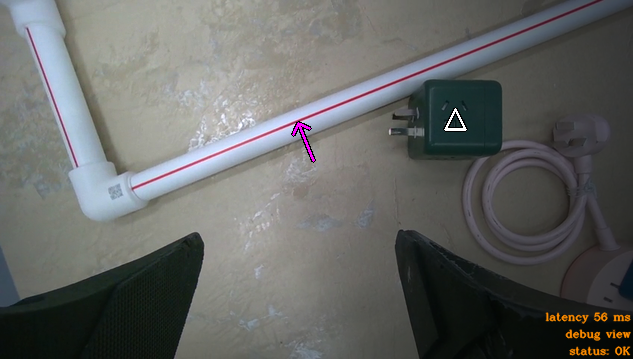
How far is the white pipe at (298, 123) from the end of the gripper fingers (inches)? 5.4 inches
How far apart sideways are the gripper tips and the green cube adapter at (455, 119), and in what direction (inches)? 4.2 inches right
